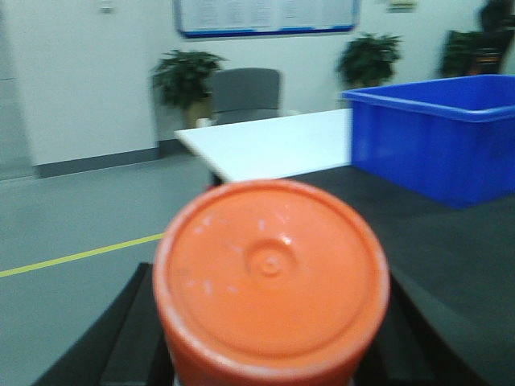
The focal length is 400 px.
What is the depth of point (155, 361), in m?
0.08
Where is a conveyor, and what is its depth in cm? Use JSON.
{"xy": [451, 257], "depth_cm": 57.5}
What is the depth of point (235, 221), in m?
0.09
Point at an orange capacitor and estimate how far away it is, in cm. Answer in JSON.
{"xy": [271, 277], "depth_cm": 8.6}
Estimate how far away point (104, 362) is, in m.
0.08
